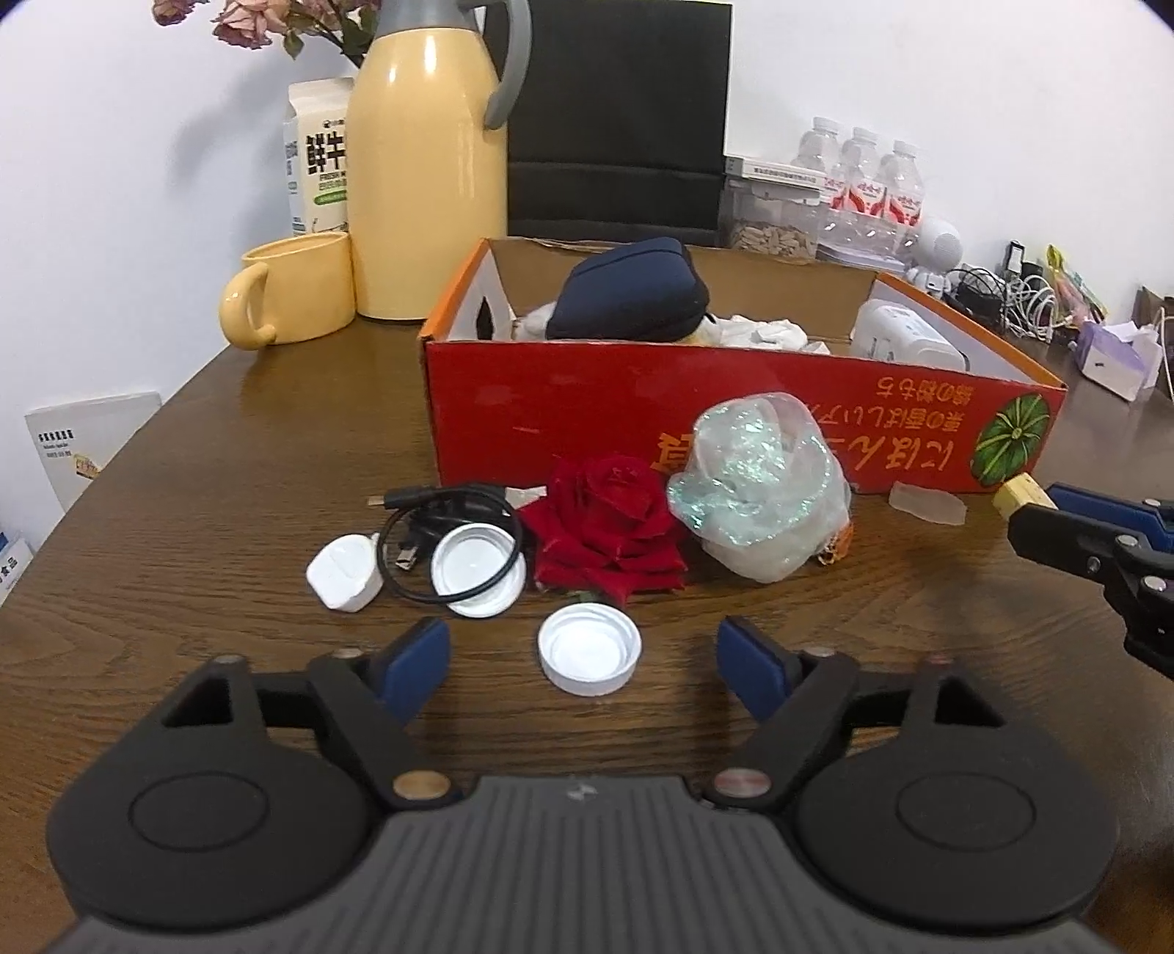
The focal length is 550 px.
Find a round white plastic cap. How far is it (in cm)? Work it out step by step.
Location: (588, 649)
Endpoints: (538, 654), (641, 644)
Size in pixels = sqrt((641 - 538)^2 + (654 - 644)^2) = 103 px
Real size: about 3.1 cm
Distance from the camera = focal length * real size / size in pixels = 550 * 3.1 / 103 = 16.6 cm
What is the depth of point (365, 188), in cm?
36.4
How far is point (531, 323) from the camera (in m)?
0.30
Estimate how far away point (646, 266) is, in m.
0.23
